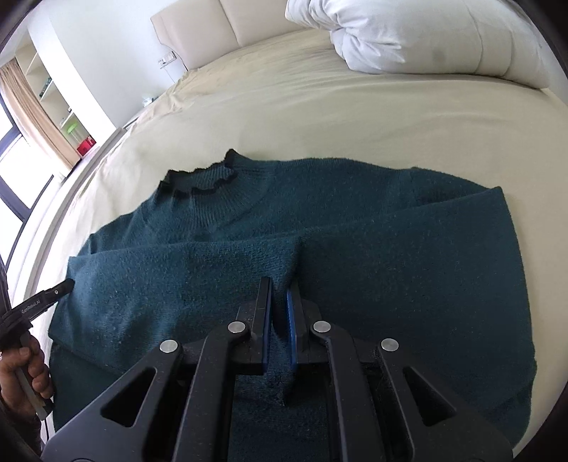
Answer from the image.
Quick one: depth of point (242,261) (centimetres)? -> The depth is 14.1 cm.
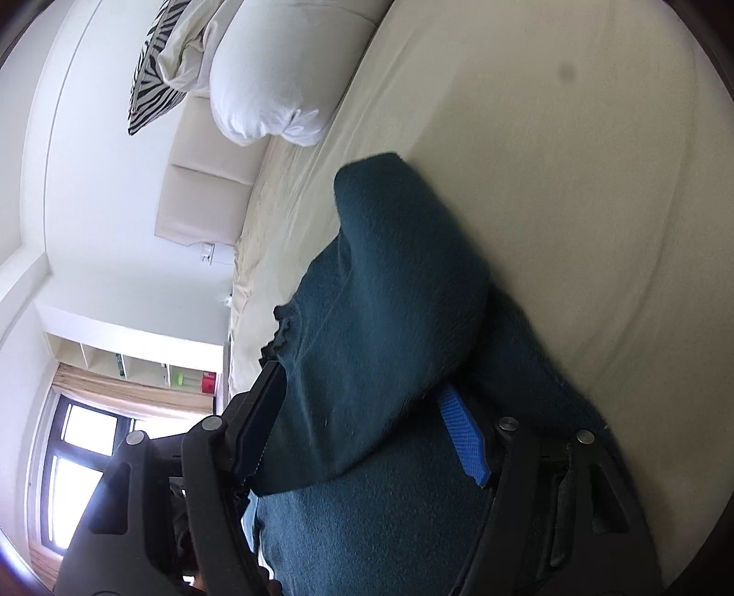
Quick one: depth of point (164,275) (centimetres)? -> The depth is 216.5 cm.
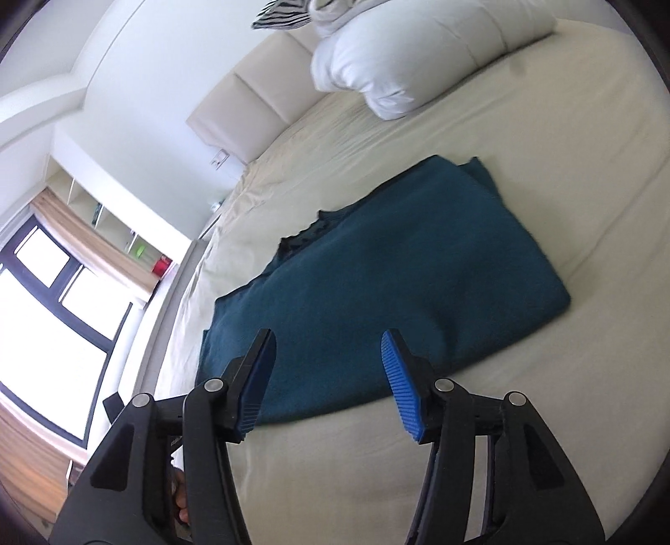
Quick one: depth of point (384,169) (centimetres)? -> The depth is 38.2 cm.
